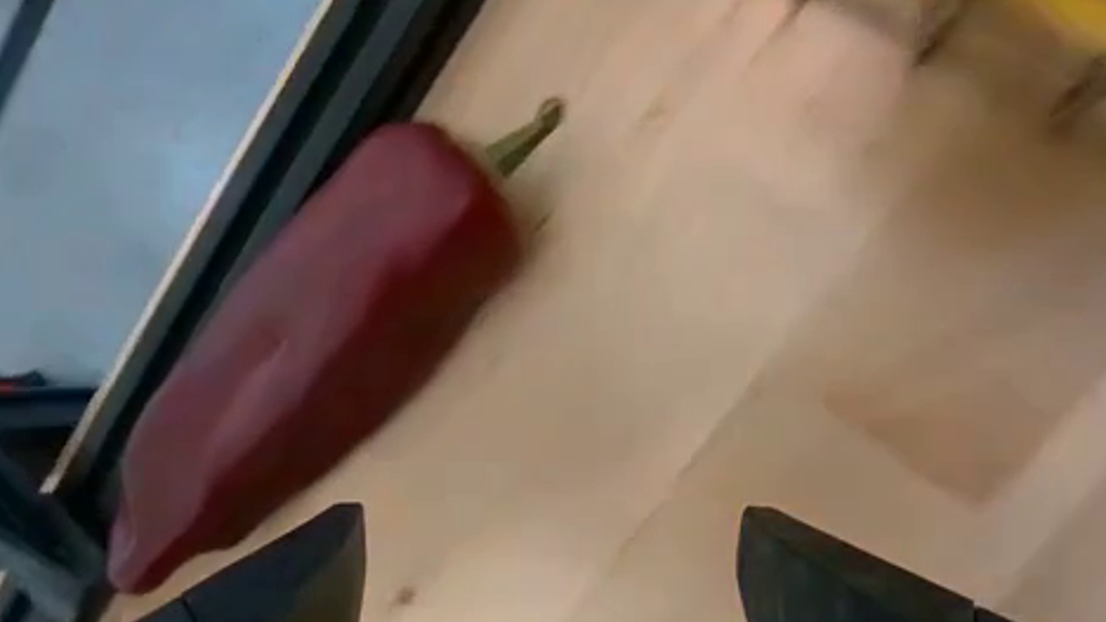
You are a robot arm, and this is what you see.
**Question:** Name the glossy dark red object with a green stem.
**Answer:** It is a red pepper.

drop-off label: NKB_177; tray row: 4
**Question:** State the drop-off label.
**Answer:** The drop-off label is NKB_177.

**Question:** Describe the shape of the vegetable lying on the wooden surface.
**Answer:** It is long and tapers to a narrow, rounded tip.

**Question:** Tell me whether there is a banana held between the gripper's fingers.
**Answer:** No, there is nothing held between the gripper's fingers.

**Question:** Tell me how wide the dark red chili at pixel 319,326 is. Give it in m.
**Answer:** 0.043 m

